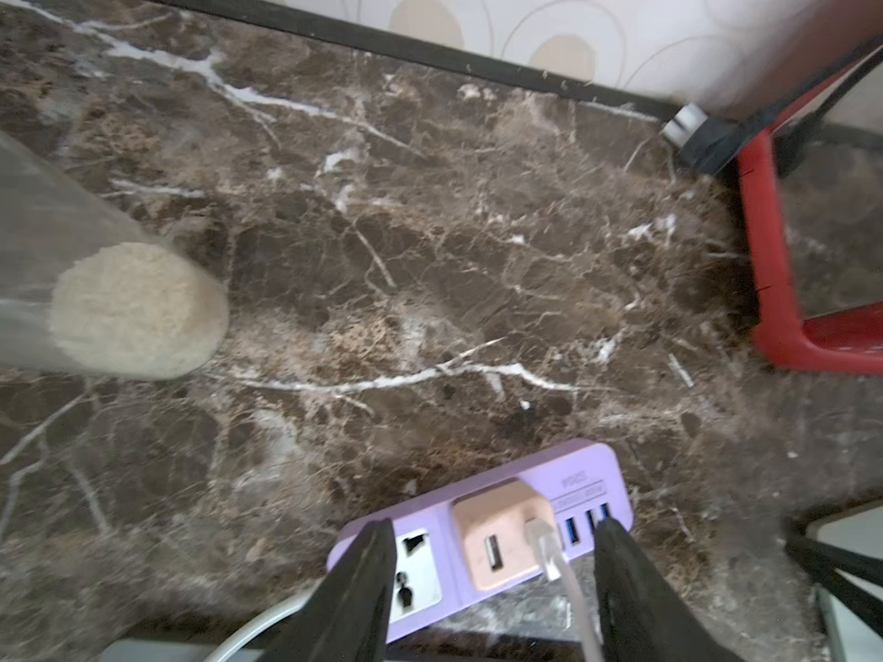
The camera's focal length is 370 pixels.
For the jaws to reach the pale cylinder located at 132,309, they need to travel 0.139 meters to the left, 0.030 meters up and 0.070 meters forward.
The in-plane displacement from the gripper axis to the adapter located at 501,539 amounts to 0.005 meters to the right and 0.049 meters down.
